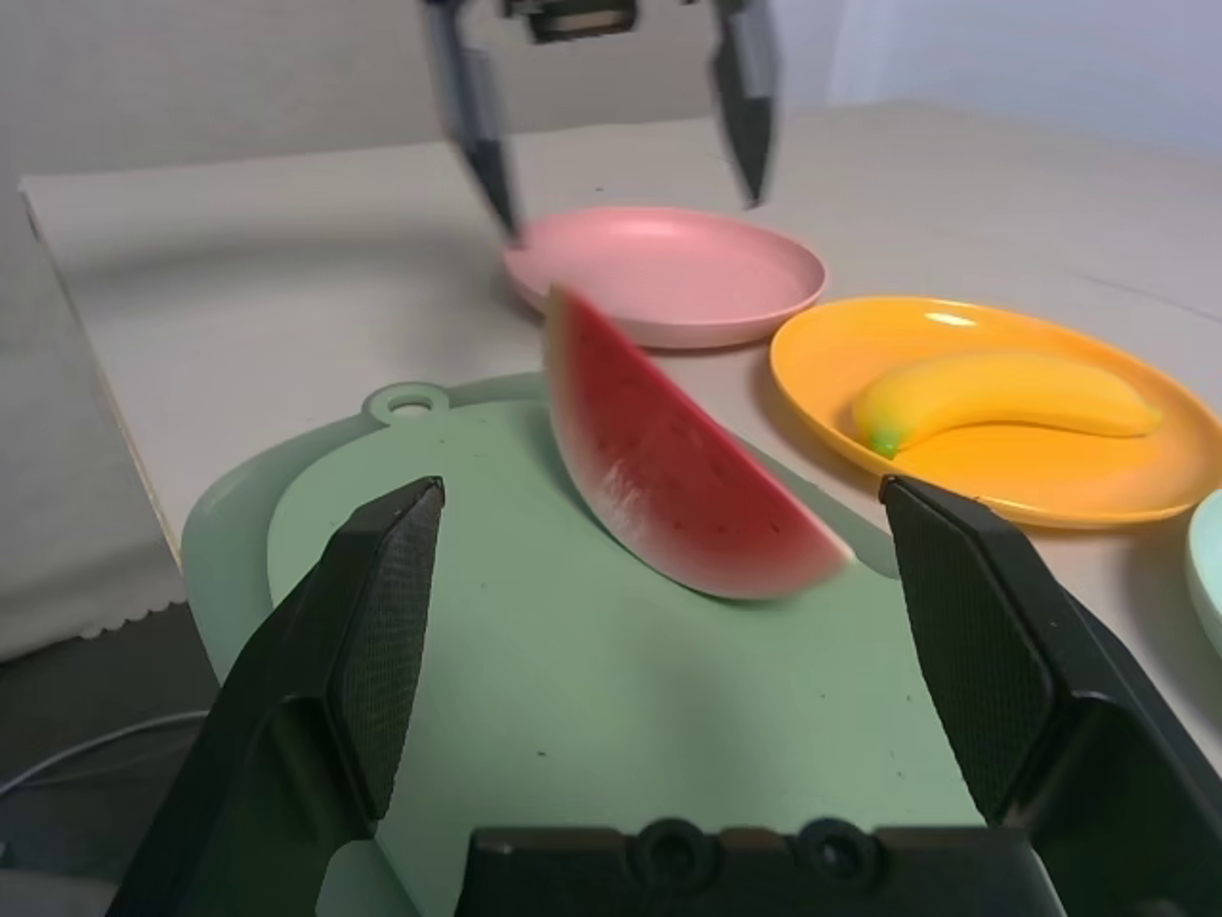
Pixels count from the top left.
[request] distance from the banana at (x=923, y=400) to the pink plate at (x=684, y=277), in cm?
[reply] 19.0 centimetres or so.
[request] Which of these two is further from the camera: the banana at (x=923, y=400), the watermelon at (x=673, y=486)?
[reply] The banana is the farther one.
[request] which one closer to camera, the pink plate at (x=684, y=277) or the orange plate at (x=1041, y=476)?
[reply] The orange plate is closer to the camera.
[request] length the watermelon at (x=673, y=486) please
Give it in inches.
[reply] That's around 4.4 inches.
